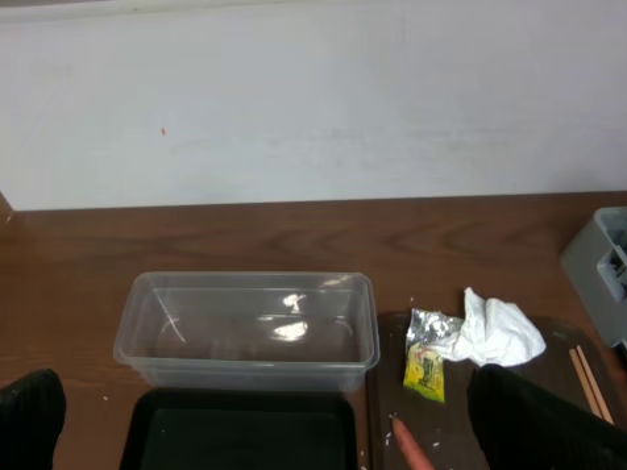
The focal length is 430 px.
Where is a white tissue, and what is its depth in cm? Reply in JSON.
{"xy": [498, 340], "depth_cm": 56.1}
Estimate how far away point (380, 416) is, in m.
0.54
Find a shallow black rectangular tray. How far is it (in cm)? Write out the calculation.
Pixel: (215, 432)
Edges: (129, 431), (354, 431)
Span in pixels = 354 - 129 = 225 px
Real span: about 27.9 cm
Depth = focal length * real span / span in pixels = 430 * 27.9 / 225 = 53.3 cm
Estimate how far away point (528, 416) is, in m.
0.07
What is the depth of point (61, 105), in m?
0.67
